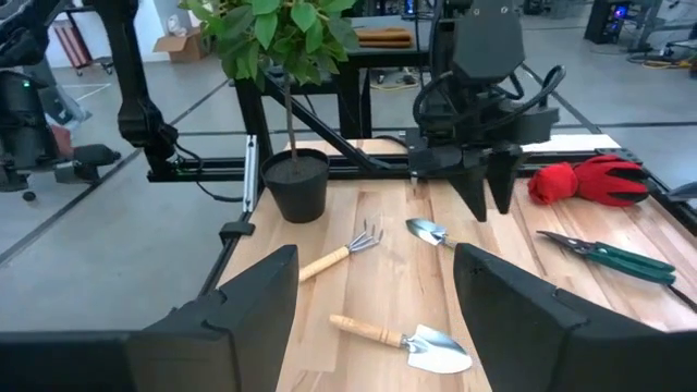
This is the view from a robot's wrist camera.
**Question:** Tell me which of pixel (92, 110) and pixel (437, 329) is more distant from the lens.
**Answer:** pixel (92, 110)

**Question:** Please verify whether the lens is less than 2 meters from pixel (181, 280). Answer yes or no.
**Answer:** yes

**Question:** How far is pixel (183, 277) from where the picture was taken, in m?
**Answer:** 1.69 meters

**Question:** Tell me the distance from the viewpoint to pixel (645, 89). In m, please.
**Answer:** 3.20 meters

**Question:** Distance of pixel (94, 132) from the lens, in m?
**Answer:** 3.23 meters

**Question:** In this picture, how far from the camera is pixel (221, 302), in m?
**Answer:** 0.07 meters

